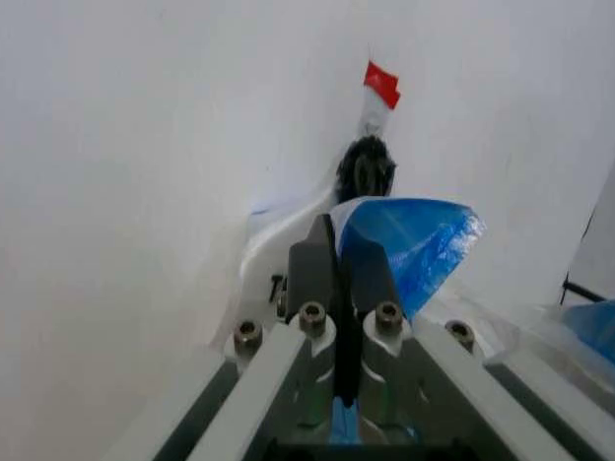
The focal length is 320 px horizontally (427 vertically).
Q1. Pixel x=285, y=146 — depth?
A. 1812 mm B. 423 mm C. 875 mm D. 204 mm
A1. B. 423 mm

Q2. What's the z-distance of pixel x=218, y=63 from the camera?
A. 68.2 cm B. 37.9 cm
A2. B. 37.9 cm

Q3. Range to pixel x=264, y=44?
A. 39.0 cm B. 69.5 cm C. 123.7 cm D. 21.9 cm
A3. A. 39.0 cm

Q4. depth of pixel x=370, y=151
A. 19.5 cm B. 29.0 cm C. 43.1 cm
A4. C. 43.1 cm

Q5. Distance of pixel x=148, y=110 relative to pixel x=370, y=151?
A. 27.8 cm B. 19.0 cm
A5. A. 27.8 cm

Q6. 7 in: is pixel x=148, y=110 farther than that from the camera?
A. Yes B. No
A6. A. Yes

